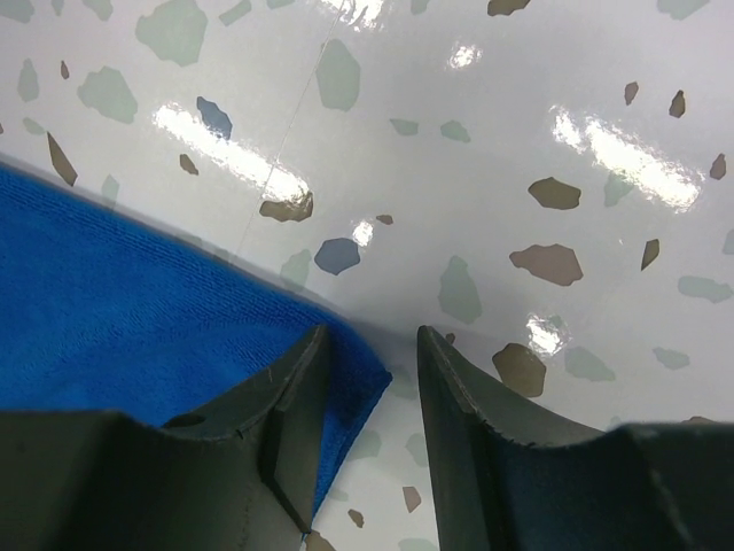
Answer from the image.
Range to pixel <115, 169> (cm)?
Roughly 15.5 cm
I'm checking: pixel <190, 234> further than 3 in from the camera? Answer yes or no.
Yes
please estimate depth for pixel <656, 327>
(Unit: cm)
Roughly 13.3 cm
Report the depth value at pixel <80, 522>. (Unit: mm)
Roughly 32 mm
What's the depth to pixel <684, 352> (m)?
Roughly 0.134 m
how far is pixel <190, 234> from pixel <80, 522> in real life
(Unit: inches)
Roughly 5.4 in
